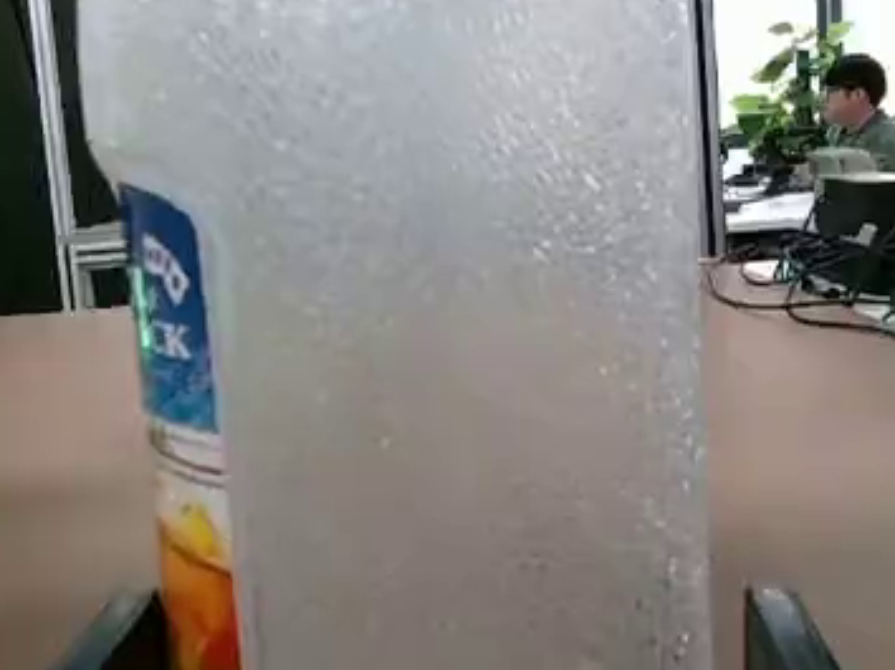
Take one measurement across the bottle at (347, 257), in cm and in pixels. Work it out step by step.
True size ≈ 7.1 cm
Opposite edges: (133, 264), (697, 247)
Apparent size = √((697 − 133)² + (264 − 247)²) = 564 px
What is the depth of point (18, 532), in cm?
48.7
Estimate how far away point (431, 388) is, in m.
0.116
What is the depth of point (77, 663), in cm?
11.9
